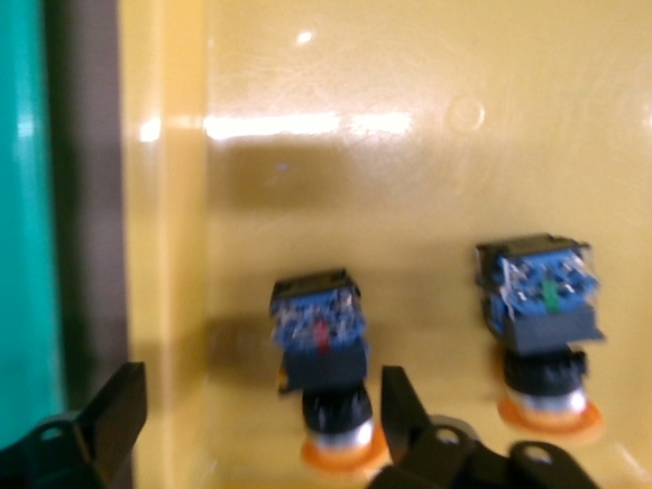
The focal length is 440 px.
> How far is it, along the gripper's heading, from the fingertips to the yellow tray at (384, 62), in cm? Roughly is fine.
3 centimetres.
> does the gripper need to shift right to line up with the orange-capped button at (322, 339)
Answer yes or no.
Yes.
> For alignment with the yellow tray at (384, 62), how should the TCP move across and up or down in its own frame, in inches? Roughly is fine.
Right 2 inches and up 5 inches.
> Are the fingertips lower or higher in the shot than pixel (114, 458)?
Higher.
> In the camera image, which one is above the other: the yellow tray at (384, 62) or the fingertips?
The yellow tray at (384, 62).
